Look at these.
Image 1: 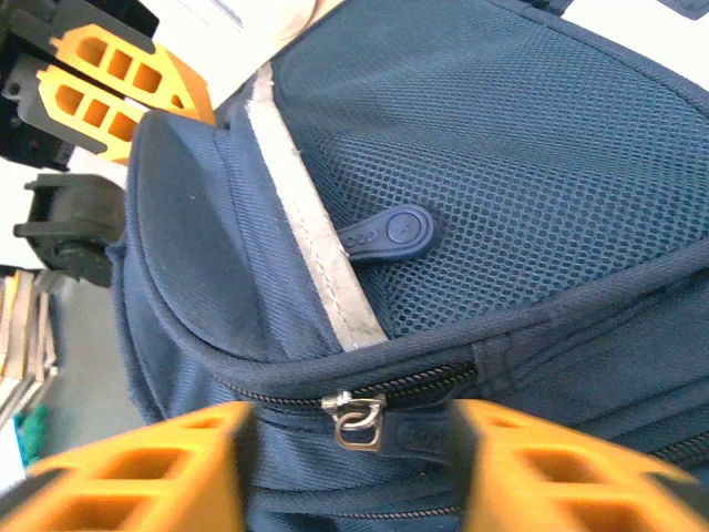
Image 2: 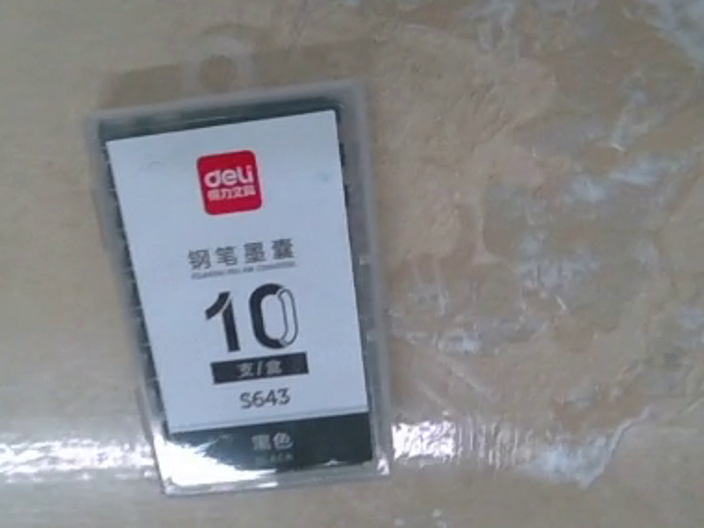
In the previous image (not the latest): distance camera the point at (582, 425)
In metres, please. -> 0.113 metres
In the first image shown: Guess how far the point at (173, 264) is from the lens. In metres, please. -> 0.119 metres
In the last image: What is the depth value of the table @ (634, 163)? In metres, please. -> 0.159 metres
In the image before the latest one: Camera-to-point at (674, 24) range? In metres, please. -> 0.140 metres
